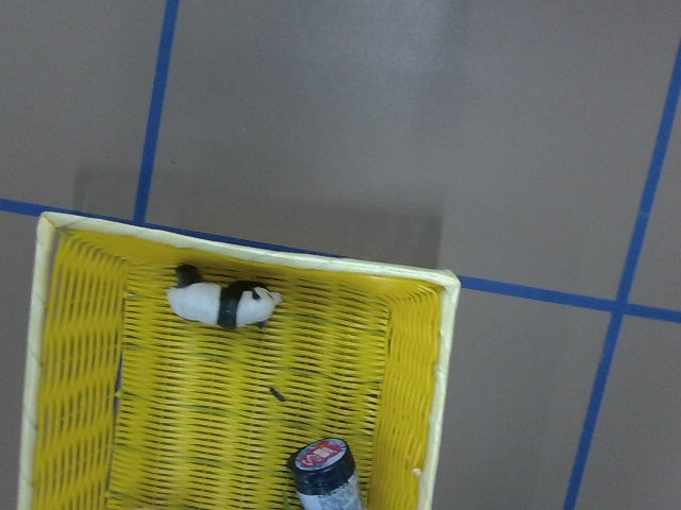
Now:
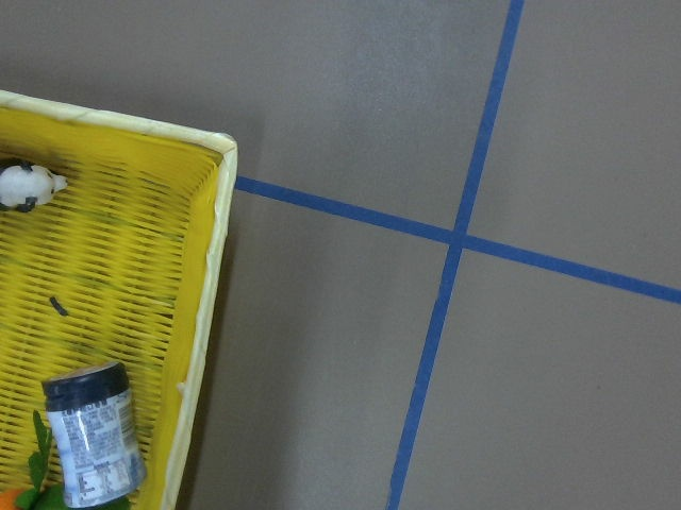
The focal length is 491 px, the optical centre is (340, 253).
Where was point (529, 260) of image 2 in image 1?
out of view
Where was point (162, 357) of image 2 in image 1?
[370, 429]
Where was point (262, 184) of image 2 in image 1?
hidden
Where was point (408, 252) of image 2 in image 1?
[574, 323]
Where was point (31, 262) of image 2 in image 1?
[249, 360]
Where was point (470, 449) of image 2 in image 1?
[628, 479]
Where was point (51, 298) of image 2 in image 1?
[270, 388]
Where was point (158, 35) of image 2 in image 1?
[334, 142]
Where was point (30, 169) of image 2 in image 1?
[257, 295]
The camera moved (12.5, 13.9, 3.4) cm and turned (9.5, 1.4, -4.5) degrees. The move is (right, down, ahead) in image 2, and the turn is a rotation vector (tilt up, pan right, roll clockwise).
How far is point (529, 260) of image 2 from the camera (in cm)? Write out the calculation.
Match in image 1: out of view, so can't triangulate
Depth by eye ≈ 36.0 cm
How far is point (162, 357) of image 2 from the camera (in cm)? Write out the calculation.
Match in image 1: (370, 429)
Lens distortion: small
Corrected for the turn = (370, 429) rotated by (-9.5, -1.4, 4.5) degrees = (342, 529)
Shift in x = 342 − 162 = 180 px
Pixels from centre = 342 − 340 = 2 px
Depth = (focal length × move right − pixels from centre × move ahead) / shift = (491 × 12.5 − 2 × 3.4) / 180 = (6137.5 − 6.8) / 180 = 6130.7 / 180 = 34.1 cm
